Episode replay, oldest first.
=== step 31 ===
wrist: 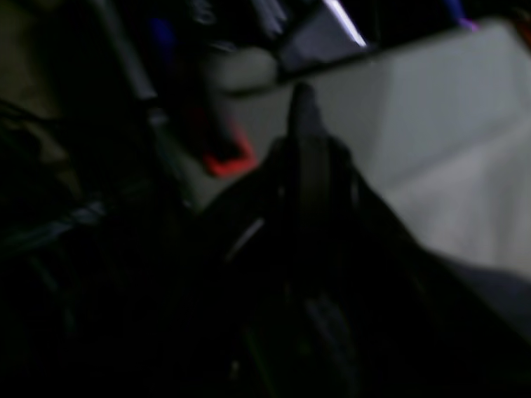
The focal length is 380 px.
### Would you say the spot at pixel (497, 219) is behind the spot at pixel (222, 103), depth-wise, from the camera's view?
Yes.

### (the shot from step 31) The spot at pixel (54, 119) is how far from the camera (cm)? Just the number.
103.8

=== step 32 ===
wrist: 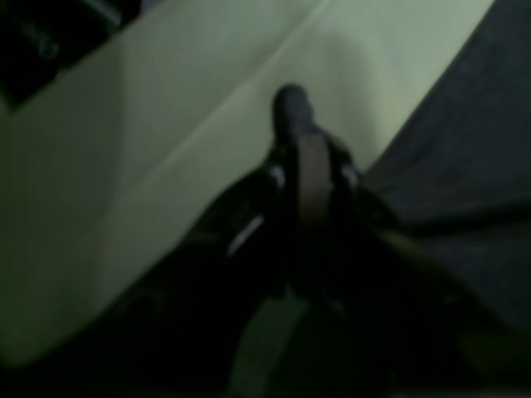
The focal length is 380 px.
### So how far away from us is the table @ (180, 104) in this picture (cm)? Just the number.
28.3

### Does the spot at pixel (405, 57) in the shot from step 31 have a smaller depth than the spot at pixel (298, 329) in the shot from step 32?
No.

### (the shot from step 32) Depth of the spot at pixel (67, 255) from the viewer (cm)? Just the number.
24.9

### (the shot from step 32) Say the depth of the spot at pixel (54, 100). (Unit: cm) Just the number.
28.4

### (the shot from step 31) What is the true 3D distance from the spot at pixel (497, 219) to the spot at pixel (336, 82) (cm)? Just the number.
16.9

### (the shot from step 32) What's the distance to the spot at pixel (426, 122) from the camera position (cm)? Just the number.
27.9

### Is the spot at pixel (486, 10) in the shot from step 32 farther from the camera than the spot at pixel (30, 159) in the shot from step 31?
No.

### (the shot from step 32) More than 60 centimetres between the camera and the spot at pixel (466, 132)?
No.

